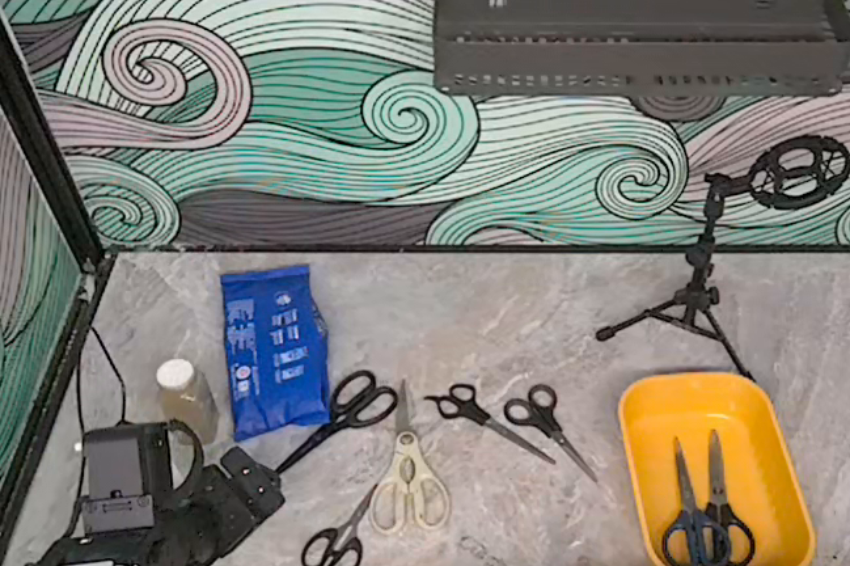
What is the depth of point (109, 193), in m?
1.212
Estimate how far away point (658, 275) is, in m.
1.215
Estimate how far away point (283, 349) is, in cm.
108.1
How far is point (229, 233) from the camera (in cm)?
126.8
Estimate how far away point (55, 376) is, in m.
1.168
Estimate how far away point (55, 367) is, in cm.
118.6
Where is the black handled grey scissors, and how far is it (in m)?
(338, 553), 0.959 m
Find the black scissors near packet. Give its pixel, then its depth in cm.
(356, 401), 107.8 cm
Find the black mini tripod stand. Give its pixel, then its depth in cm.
(803, 172), 92.0 cm
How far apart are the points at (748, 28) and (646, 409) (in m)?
0.409
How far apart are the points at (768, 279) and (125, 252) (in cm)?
83.7
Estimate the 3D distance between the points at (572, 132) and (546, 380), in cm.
29.9
